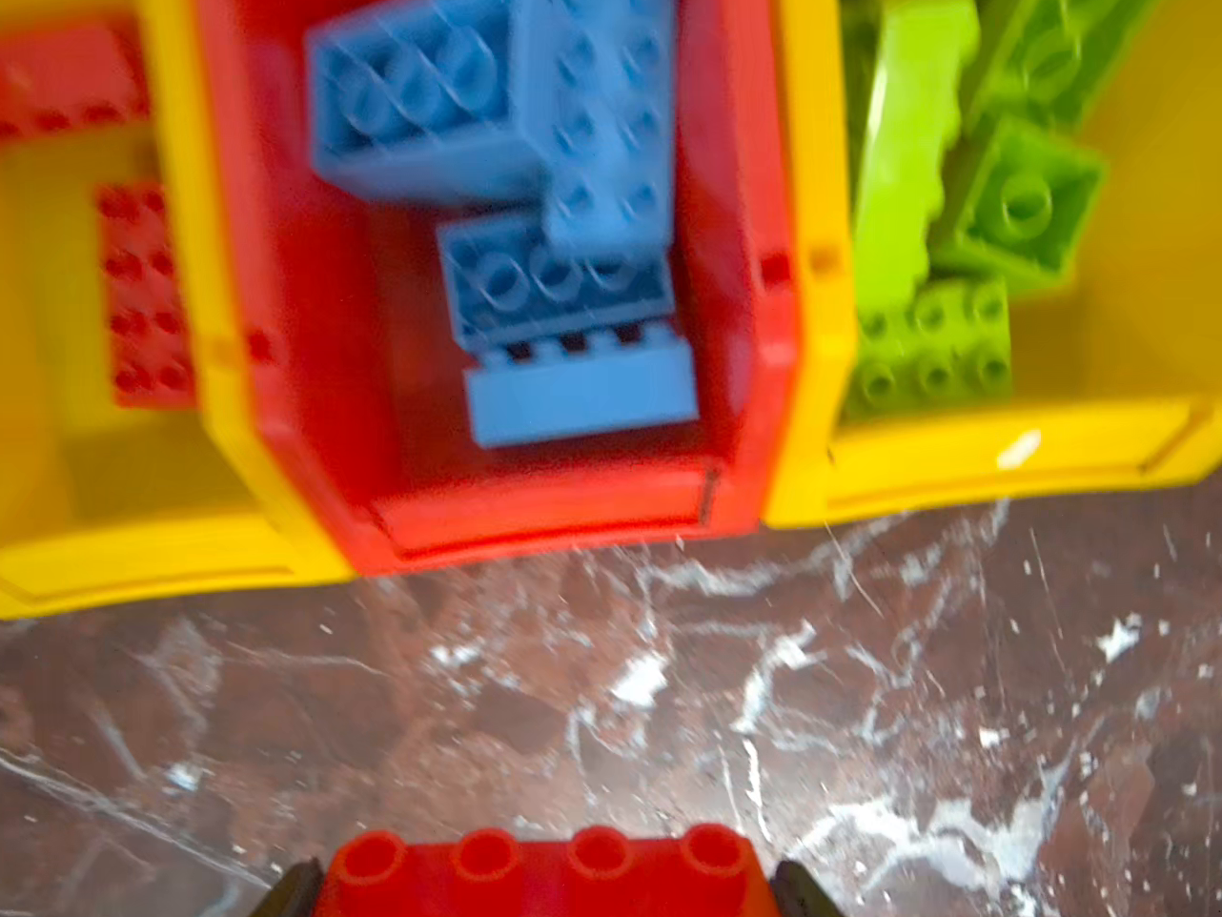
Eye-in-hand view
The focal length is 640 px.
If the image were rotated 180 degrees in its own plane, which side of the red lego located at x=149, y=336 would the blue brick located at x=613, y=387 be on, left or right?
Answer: left
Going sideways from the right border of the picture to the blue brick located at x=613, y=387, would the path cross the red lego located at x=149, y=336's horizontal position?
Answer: no
